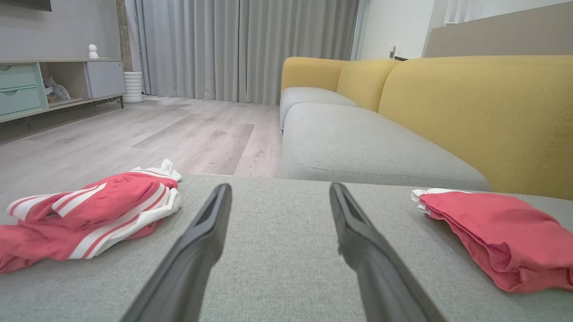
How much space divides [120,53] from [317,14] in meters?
2.544

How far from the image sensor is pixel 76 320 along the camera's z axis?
0.177 metres

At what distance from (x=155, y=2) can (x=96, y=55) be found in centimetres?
137.6

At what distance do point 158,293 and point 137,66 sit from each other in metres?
4.228

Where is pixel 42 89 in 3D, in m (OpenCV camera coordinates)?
(-1.739, -0.516, 1.659)

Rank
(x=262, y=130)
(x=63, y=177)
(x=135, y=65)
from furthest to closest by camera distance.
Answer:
1. (x=135, y=65)
2. (x=262, y=130)
3. (x=63, y=177)

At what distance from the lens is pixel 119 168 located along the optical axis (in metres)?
1.285

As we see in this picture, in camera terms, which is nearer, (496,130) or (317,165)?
(317,165)

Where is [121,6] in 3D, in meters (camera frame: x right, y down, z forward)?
(-1.845, -1.729, 2.693)

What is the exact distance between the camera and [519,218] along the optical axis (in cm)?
27.8

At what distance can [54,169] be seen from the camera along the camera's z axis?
1204 millimetres

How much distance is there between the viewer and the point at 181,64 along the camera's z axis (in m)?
3.533

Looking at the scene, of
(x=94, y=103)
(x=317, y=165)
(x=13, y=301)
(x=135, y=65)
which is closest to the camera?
(x=13, y=301)

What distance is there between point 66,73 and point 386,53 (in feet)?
9.484

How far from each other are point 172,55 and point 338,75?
237.2 centimetres

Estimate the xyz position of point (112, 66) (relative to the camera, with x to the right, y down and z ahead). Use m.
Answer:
(-1.720, -0.937, 2.379)

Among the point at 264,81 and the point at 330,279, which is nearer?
the point at 330,279

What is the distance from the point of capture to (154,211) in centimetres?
27.3

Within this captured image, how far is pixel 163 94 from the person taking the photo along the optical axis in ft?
11.961

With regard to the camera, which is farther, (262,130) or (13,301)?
(262,130)

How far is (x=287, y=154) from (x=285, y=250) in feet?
1.894

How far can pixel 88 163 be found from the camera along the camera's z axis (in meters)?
1.309

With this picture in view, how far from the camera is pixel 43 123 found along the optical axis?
1889mm
